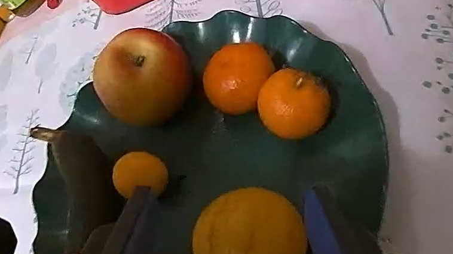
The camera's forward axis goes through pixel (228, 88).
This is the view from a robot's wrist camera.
Query: What is the camera-relative position of the small yellow citrus, in metres, with the axes x right, y down, z forward?
Result: (-0.055, 0.045, 0.215)
Query: What are the coordinates, in metres, of the apple in a camera-centered frame with axes x right, y down, z forward?
Result: (-0.056, -0.015, 0.225)
